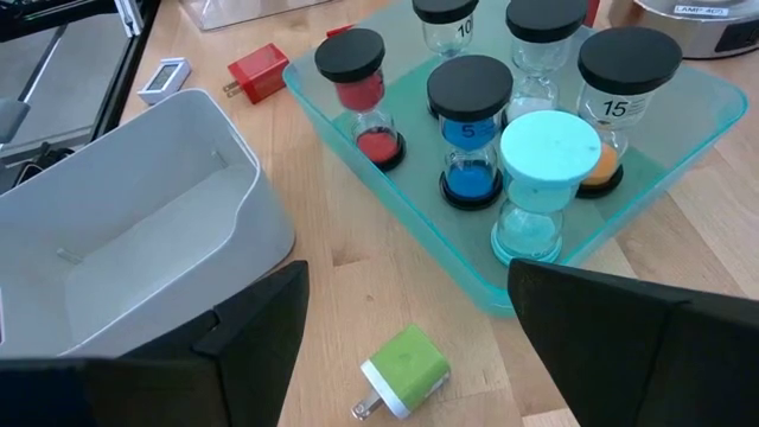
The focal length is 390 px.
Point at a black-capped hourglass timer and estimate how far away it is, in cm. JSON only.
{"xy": [349, 57], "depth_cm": 24.3}
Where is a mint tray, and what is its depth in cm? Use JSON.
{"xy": [700, 104], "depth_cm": 22.9}
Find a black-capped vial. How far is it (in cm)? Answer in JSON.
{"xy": [470, 82], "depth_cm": 21.0}
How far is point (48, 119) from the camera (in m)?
0.473
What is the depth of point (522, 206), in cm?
19.9
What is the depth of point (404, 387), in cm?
19.5
